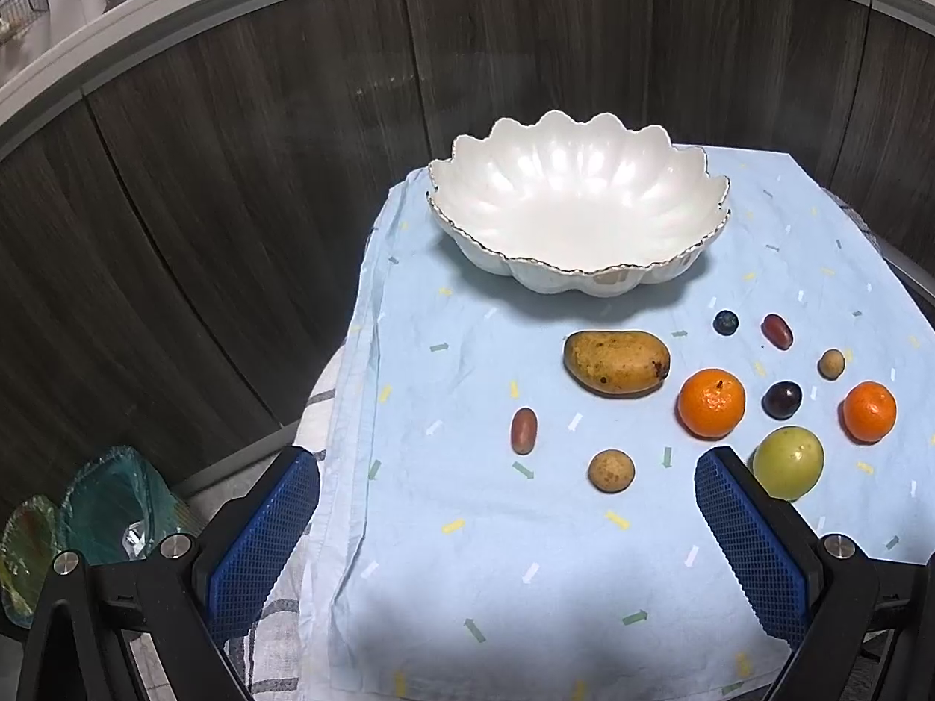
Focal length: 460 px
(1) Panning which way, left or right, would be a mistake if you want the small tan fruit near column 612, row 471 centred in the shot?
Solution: Left
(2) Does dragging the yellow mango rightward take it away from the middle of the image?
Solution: Yes
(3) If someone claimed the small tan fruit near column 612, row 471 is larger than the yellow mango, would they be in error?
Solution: Yes
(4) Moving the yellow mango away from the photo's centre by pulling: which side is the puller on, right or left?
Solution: Right
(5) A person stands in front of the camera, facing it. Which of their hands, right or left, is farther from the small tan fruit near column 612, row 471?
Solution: Right
